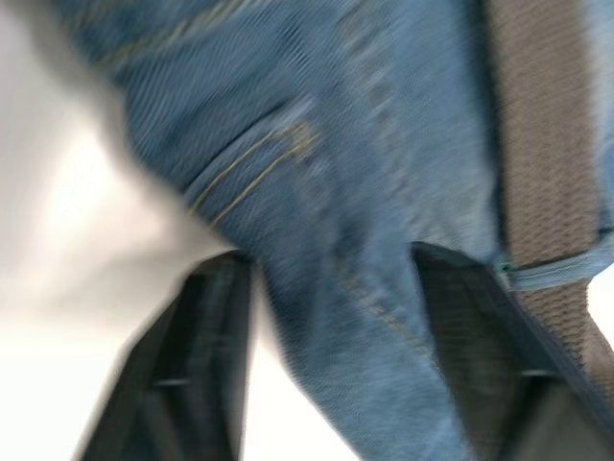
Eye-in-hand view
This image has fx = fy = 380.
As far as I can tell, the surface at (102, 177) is 8.5 cm from the camera.
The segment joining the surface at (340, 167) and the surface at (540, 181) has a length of 9.5 cm.
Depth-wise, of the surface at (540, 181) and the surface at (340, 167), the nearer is the surface at (340, 167).
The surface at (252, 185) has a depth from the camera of 9.5 cm.
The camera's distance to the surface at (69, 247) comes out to 8.7 cm.
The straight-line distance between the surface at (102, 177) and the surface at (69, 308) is 3.3 cm.
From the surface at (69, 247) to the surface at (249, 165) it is 4.6 cm.
